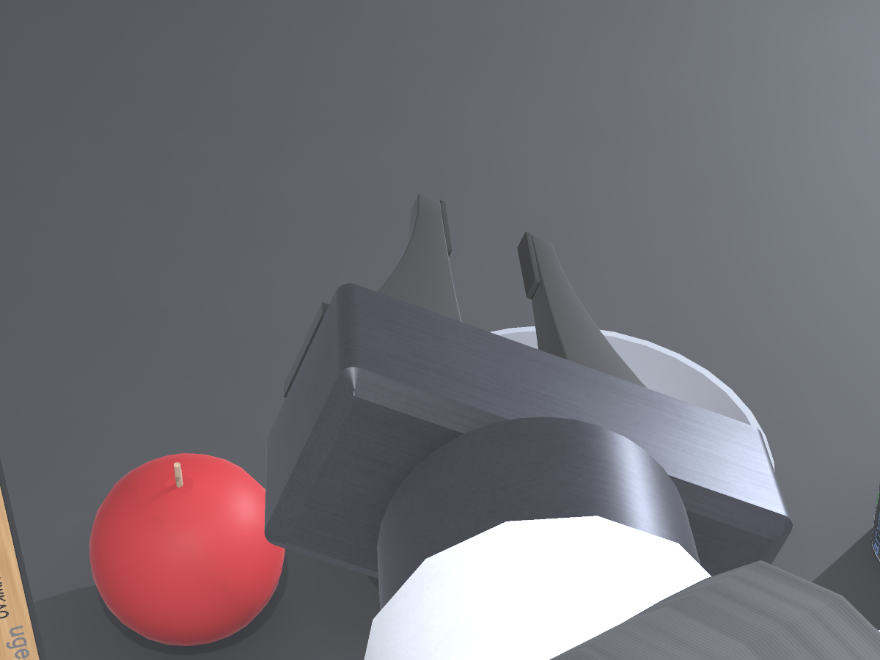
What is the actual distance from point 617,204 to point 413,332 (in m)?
0.604

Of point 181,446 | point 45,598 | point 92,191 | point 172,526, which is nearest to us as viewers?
point 172,526

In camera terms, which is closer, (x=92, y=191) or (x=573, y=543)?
(x=573, y=543)

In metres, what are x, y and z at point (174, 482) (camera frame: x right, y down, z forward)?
(-0.096, 0.055, 0.801)

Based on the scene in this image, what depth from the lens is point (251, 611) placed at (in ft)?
2.651

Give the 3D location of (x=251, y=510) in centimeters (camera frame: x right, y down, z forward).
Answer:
(-6.8, 6.5, 80.3)

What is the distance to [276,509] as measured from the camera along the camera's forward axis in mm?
432

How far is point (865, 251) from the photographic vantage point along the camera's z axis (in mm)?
1005

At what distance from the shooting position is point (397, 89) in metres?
1.108

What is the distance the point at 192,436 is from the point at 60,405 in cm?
6.1

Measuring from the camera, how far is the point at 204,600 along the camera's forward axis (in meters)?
0.791

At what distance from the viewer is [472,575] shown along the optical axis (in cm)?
37.3

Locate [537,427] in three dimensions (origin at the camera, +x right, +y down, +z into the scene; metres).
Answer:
(0.018, 0.018, 0.414)

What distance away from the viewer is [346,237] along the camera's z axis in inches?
40.05

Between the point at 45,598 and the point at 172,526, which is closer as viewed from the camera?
the point at 172,526

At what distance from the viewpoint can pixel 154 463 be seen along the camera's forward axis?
816 mm

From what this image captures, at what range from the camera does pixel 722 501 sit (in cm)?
43.6

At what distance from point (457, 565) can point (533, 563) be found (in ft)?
0.048

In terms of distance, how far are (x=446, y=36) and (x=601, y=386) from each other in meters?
0.710

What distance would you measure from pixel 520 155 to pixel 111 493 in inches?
12.99

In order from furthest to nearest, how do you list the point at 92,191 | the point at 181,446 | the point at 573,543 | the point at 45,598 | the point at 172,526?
the point at 92,191, the point at 181,446, the point at 45,598, the point at 172,526, the point at 573,543

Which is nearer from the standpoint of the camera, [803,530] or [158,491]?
[158,491]
